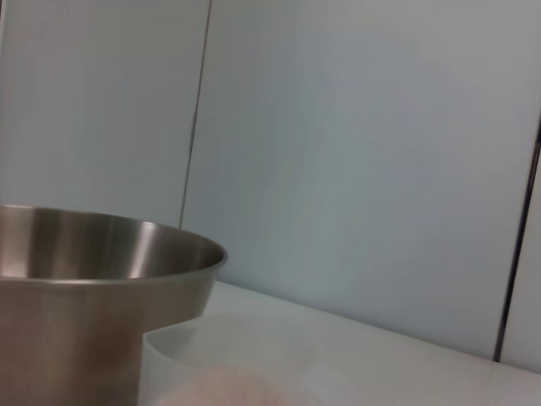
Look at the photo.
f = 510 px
Tell me how far into the scene the spot at pixel (x=265, y=161) sits, measured from the camera. (Unit: cm)

62.5

Find the distance between the spot at pixel (x=406, y=340) and the camera. (Unit: cm)

52.6

depth of the spot at pixel (x=30, y=386)
(Unit: cm)

22.6

what's the gap in depth from the spot at pixel (x=370, y=282) to the spot at pixel (x=45, y=123)
(Unit: cm)

22.1

Taking depth into account, what's the distance between the spot at pixel (x=265, y=161) and the spot at pixel (x=461, y=65), in cm?

24.3

From this vantage point, how far off is the spot at pixel (x=461, y=65), in cm?

51.2

